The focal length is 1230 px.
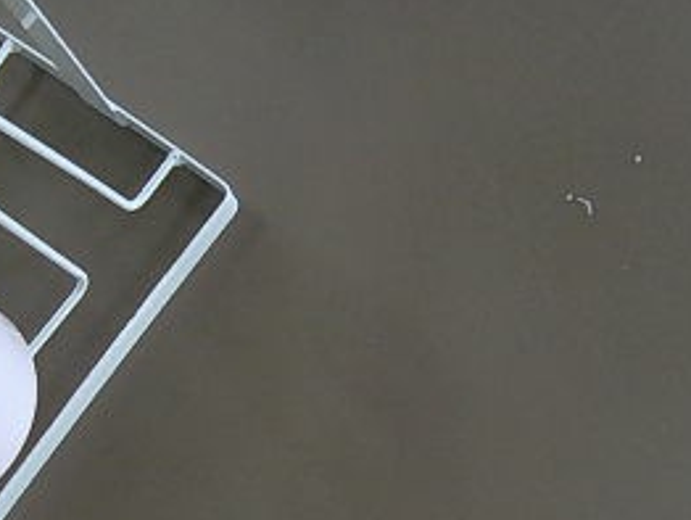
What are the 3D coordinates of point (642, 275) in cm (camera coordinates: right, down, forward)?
(10.7, 0.5, 43.9)

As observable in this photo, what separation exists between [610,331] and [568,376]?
22 mm

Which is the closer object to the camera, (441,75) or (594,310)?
(594,310)

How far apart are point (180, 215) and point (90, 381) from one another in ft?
0.227

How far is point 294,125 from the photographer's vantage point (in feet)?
1.532

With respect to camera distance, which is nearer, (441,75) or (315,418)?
(315,418)

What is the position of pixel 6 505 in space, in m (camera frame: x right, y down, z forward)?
(-0.119, 0.087, 0.435)

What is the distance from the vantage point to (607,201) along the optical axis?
0.447 metres

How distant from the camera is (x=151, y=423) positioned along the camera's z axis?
44.2 centimetres

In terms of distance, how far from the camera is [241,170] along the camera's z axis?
46.4 cm

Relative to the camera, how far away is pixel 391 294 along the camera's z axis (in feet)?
1.463

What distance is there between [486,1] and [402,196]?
0.271ft

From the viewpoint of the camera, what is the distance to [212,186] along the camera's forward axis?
461mm

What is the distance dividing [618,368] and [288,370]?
0.388 feet

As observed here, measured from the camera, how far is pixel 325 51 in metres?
0.474

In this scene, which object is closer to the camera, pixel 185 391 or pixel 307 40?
pixel 185 391

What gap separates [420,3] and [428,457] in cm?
17.2

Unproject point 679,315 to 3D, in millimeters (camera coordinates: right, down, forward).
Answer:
(120, 20, 433)

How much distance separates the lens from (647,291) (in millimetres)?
437

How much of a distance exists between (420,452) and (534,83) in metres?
0.144

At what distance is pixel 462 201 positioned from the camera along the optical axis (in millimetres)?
453
